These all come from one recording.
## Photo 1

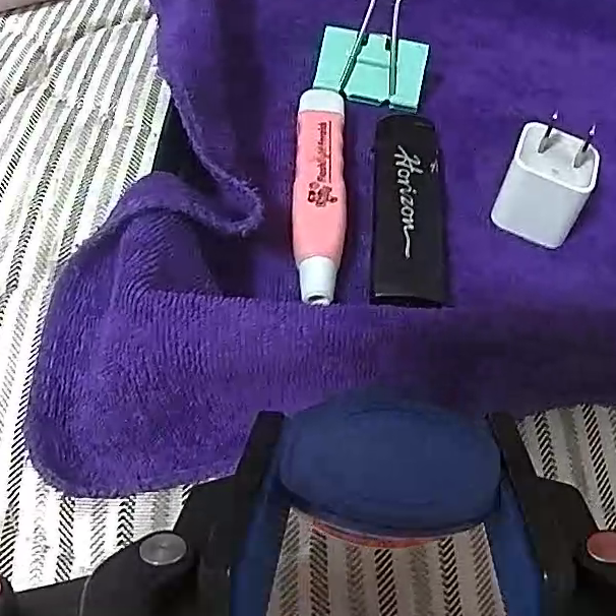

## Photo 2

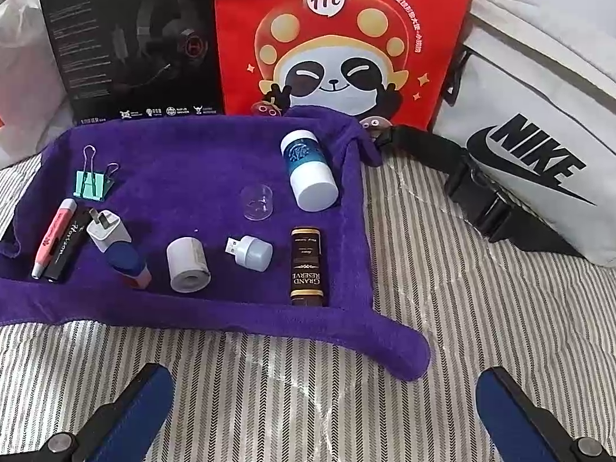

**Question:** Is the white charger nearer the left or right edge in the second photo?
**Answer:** left

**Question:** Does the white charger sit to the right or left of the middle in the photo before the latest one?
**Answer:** right

